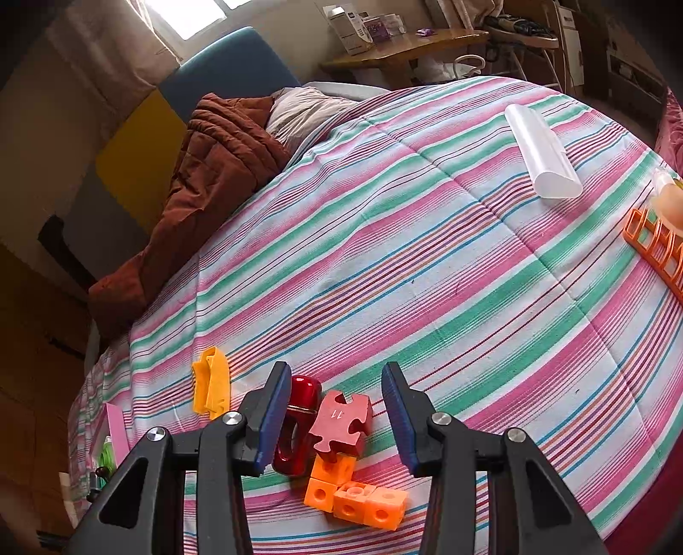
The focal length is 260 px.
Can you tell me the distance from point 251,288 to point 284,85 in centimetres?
76.7

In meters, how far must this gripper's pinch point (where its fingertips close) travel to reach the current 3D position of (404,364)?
0.059

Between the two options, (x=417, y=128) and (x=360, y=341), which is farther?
(x=417, y=128)

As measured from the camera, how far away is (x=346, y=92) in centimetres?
48.6

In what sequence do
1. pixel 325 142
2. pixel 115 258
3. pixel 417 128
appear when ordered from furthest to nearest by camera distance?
pixel 115 258, pixel 325 142, pixel 417 128

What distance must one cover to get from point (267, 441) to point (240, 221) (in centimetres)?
33.6

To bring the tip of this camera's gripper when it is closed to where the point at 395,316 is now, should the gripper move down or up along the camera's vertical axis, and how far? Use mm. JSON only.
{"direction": "up", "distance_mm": 23}

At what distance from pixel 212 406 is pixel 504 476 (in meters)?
0.218

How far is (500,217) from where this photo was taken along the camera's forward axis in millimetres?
180

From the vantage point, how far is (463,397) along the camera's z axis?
13.8cm

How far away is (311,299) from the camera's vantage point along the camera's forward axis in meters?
0.224

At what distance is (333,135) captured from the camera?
361mm

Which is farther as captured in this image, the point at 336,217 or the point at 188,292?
the point at 188,292

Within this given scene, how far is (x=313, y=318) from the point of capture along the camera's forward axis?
216mm

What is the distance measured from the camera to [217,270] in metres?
0.319

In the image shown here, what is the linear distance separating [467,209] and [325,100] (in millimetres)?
412

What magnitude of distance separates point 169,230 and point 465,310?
1.319ft

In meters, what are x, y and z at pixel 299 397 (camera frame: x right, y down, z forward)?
(-0.024, 0.066, 0.165)

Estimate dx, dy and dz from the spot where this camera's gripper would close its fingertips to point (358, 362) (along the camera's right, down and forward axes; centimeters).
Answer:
(1.5, 0.9, 5.3)

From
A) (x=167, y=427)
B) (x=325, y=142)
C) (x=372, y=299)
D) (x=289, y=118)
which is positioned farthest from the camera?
(x=289, y=118)

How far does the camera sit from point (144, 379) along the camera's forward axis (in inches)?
11.33

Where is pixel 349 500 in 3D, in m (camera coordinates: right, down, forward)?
(0.008, 0.113, 0.115)

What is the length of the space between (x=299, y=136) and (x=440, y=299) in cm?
39.5

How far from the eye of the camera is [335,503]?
11.8 centimetres

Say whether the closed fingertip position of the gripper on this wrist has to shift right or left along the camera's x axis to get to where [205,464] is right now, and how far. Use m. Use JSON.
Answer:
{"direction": "left", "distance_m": 0.036}

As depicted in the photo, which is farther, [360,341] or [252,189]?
[252,189]

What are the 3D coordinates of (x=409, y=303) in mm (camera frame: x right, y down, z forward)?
(54, 4, 186)
